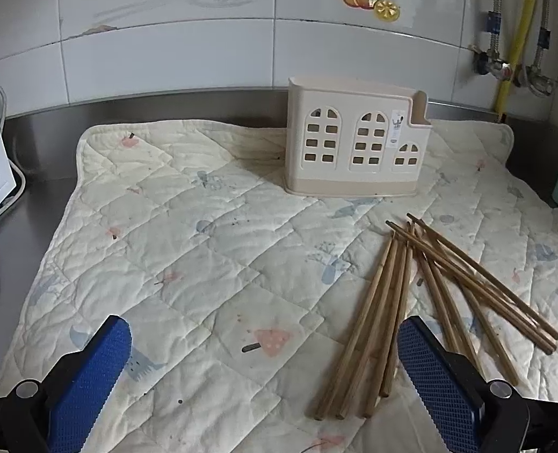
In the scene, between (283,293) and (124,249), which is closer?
(283,293)

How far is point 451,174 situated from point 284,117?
30.6 cm

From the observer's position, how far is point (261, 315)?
267mm

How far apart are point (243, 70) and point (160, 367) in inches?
16.31

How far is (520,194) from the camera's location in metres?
0.482

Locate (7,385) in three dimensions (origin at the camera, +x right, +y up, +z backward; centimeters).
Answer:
(-21.4, -12.8, -17.3)

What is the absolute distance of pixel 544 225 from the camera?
1.311 ft

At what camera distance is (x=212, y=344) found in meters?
0.240

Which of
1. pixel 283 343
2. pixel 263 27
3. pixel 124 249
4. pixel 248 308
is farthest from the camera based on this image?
pixel 263 27

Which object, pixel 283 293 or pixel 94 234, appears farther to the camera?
pixel 94 234

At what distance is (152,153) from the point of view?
46.3cm

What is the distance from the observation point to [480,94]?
519 mm

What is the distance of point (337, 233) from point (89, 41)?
0.450m

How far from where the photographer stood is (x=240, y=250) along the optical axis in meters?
0.334

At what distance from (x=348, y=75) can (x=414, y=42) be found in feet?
0.442

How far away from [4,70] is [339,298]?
0.610 meters

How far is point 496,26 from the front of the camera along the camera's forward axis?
1.323 feet

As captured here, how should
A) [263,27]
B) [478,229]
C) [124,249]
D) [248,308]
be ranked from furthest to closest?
[263,27] > [478,229] > [124,249] > [248,308]

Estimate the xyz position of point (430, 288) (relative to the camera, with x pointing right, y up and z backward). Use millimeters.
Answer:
(149, -61, -298)

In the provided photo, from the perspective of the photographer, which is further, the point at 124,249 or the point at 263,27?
the point at 263,27

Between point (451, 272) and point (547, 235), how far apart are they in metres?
0.240

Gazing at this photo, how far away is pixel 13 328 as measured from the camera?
232 millimetres

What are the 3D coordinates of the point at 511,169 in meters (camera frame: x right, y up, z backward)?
(0.510, 0.123, -0.588)
